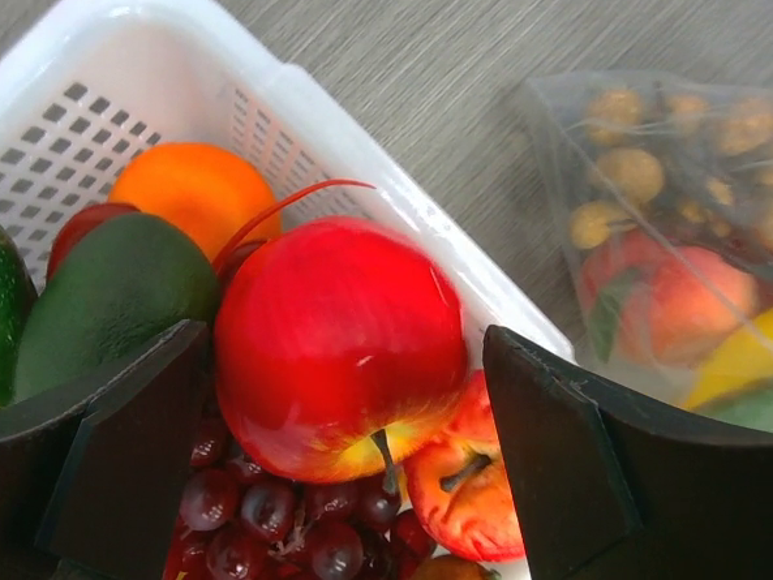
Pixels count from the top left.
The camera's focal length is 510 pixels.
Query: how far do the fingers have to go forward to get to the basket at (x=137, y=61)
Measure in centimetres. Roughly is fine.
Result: Still 9 cm.
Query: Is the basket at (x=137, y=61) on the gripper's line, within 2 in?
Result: No
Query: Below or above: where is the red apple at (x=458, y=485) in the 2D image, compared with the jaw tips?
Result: In the 2D image, the red apple at (x=458, y=485) is below the jaw tips.
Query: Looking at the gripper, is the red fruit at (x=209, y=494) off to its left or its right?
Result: Left, I think.
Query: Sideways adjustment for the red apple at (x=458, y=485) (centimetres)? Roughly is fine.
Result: Something like 4 cm right.
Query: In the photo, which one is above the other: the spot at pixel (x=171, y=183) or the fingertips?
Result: In the photo, the spot at pixel (x=171, y=183) is above the fingertips.
